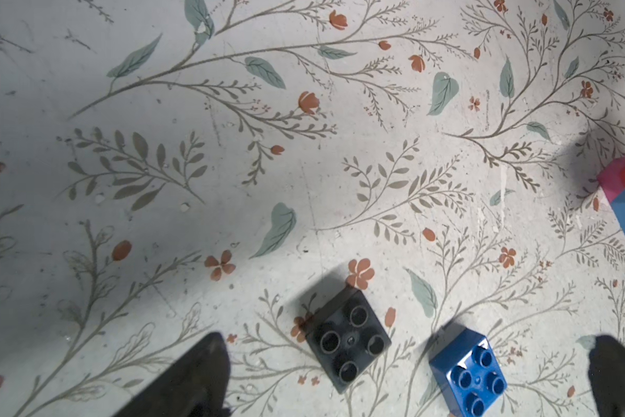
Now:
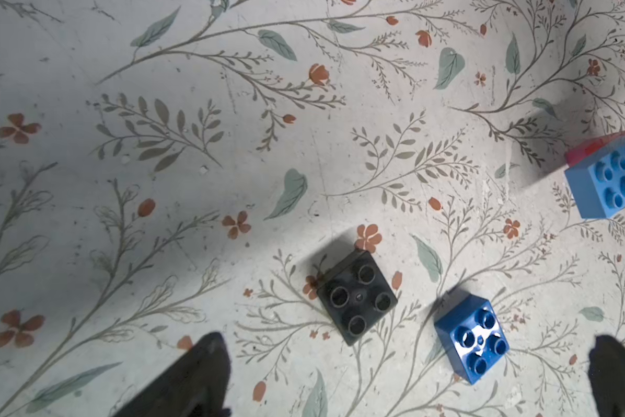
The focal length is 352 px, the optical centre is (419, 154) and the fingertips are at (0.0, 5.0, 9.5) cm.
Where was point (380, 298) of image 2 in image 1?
[372, 341]
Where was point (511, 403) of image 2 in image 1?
out of view
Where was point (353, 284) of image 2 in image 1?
[344, 327]
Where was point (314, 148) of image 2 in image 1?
[303, 180]
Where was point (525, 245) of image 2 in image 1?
[522, 274]
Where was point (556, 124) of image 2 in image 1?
[551, 148]
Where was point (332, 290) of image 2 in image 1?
[322, 335]
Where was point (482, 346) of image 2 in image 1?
[479, 386]
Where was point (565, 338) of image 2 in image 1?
[562, 369]
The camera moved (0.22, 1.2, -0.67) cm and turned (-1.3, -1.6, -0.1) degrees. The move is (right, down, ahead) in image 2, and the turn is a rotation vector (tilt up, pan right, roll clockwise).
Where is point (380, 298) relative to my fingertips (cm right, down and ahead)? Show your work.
In image 1: (372, 341)
Lens distortion: small
Without the rotation = (372, 341) rotated by (1.3, 1.6, 0.1) degrees = (382, 330)
Parallax in y = 330 - 298 = 32 px
Pixels from centre = 330 - 154 = 176 px
Depth = (focal length * move down - pixels from centre * move ahead) / parallax = (352 * 1.2 - 176 * (-0.67)) / 32 = (422.4 - (-117.92)) / 32 = 540.32 / 32 = 16.9 cm
Right of the camera: about -1.9 cm
Down from the camera: about 6.5 cm
Offset = (right, down, depth) - fingertips = (-1.9, 6.5, 16.9) - (0.0, 5.0, 9.5) = (-1.9, 1.5, 7.4) cm
Between the fingers? no
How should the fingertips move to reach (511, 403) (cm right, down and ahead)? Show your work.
In image 1: out of view, so can't triangulate
Estimated depth: about 22.5 cm
Right of the camera: about 5.9 cm
Down from the camera: about 14.9 cm
Offset = (right, down, depth) - fingertips = (5.9, 14.9, 22.5) - (0.0, 5.0, 9.5) = (5.9, 9.9, 13.0) cm
Between the fingers? no
